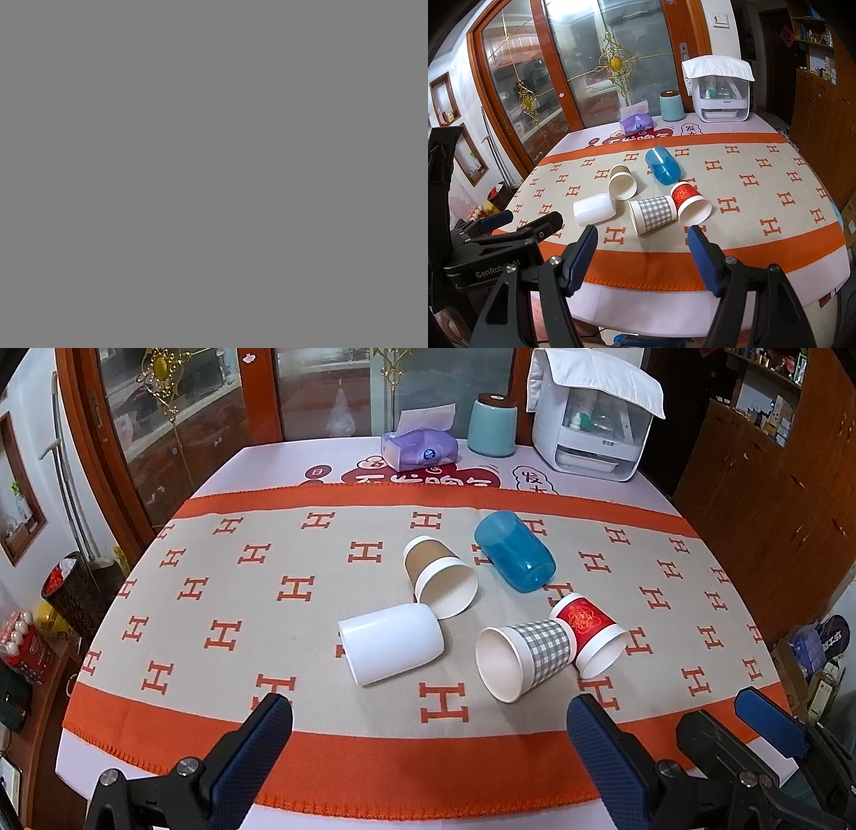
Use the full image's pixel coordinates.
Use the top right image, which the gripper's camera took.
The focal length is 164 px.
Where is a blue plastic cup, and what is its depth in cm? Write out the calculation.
Pixel: (663, 167)
Endpoints: (652, 172), (674, 159)
Size in the image = √((674 - 652)² + (172 - 159)²) = 26 px
Real size ≈ 6.7 cm
Distance from the camera = focal length · real size / size in the image = 164 · 6.7 / 26 = 42.3 cm
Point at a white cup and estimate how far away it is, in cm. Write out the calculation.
Pixel: (594, 209)
Endpoints: (590, 196), (598, 222)
Size in the image = √((598 - 590)² + (222 - 196)²) = 27 px
Real size ≈ 6.2 cm
Distance from the camera = focal length · real size / size in the image = 164 · 6.2 / 27 = 37.7 cm
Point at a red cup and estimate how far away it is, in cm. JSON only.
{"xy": [690, 203], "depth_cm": 28.3}
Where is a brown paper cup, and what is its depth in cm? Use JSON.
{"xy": [622, 183], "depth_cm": 40.5}
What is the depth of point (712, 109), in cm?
60.3
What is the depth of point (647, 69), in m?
0.685
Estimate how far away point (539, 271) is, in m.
0.067
